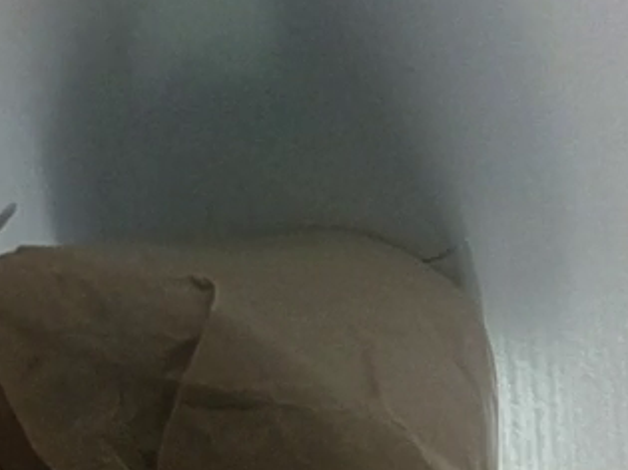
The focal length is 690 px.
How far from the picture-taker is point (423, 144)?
0.17 m

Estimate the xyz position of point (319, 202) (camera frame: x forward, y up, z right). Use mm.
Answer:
(173, 8, 2)

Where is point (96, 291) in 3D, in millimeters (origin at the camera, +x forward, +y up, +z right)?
(82, -7, -27)

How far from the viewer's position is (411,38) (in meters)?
0.16

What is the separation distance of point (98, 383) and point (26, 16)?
5.49 inches

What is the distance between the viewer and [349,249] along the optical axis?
6.55 inches

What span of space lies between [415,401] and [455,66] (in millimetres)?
101

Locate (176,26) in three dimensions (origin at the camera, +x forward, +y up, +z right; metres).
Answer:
(0.171, 0.054, -0.036)

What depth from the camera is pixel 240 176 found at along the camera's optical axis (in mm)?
175

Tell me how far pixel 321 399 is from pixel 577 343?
0.373 feet

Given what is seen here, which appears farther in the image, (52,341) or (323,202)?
(323,202)

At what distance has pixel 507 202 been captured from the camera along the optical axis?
0.541 feet

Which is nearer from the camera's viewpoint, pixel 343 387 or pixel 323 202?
pixel 343 387

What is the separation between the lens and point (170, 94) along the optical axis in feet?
0.57

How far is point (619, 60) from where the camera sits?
0.15 m

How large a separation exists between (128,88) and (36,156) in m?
0.04

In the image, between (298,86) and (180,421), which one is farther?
(298,86)

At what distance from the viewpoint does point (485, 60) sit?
16.0 centimetres

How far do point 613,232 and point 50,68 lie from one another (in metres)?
0.16

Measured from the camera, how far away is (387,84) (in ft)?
0.54

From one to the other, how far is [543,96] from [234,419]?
11.8 cm
